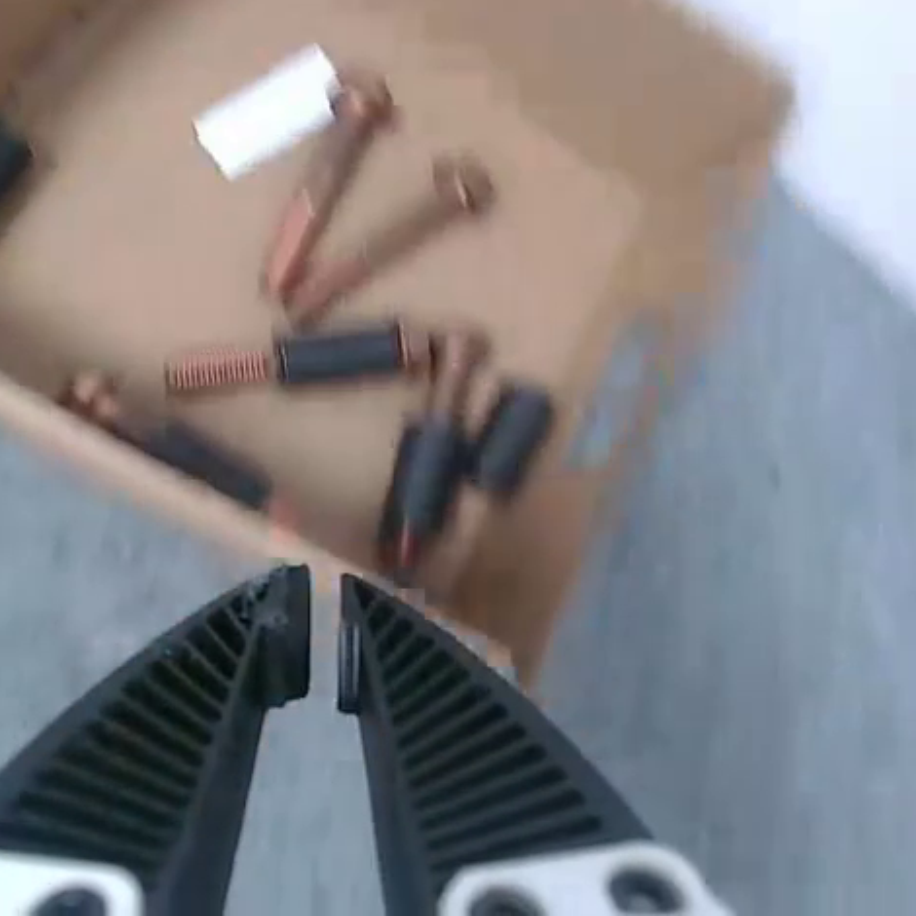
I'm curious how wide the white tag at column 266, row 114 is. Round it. ~2 cm
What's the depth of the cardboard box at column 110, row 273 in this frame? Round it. ~25 cm
